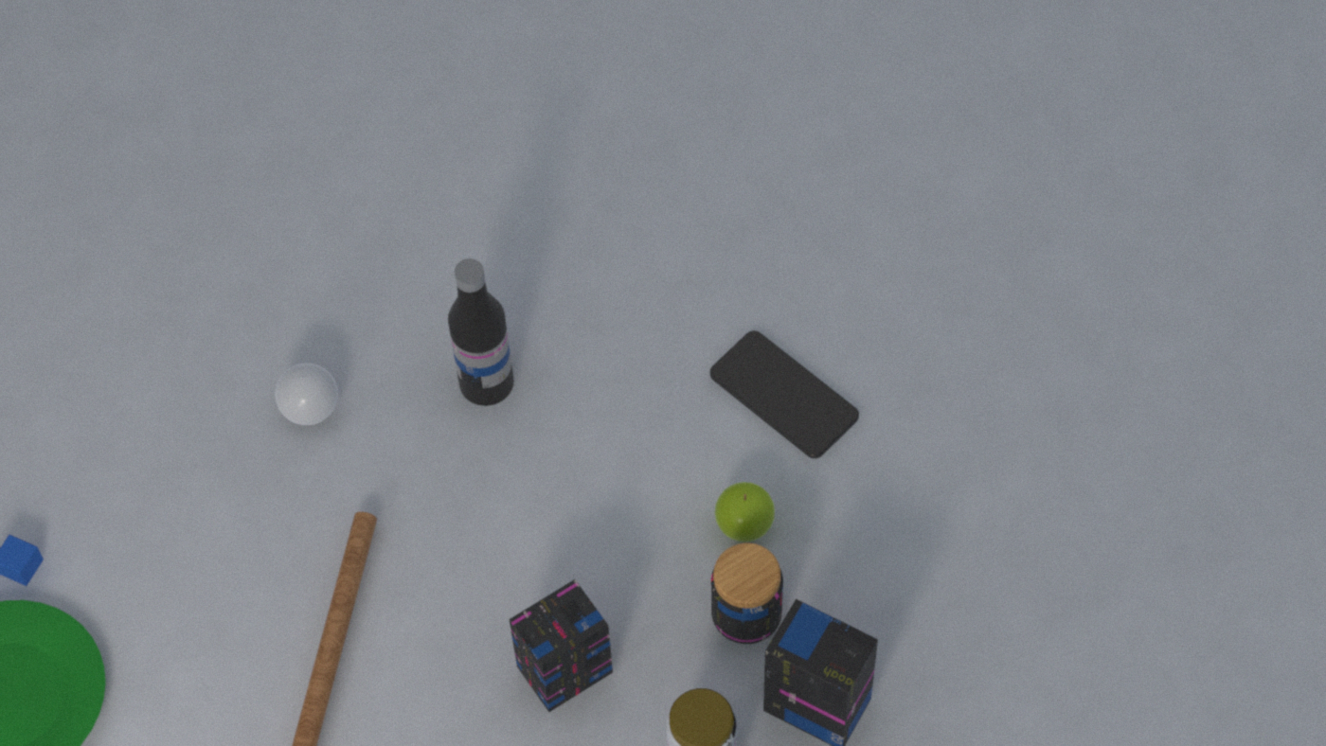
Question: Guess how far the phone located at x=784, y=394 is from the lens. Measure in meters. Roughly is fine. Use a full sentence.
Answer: The estimated depth of the phone located at x=784, y=394 from the camera is 3.0 m.

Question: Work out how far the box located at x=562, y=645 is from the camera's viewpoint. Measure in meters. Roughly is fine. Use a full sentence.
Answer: In this image, the depth of the box located at x=562, y=645 is roughly 2.7 m.

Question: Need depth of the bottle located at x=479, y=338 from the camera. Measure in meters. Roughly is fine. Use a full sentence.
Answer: The camera sees the bottle located at x=479, y=338 at a depth of 2.9 m.

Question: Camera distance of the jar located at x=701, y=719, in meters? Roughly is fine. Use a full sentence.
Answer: Seen from the camera, the jar located at x=701, y=719 lies at a depth of 2.7 m.

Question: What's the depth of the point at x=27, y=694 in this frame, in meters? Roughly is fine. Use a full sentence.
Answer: The scene depth at the point at x=27, y=694 is 2.8 m.

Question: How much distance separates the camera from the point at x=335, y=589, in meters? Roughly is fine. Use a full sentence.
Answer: Along the camera's viewing axis, the point at x=335, y=589 is 2.8 m out.

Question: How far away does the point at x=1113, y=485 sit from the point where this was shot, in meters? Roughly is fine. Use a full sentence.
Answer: Relative to the camera, the point at x=1113, y=485 sits at a depth of 2.9 m.

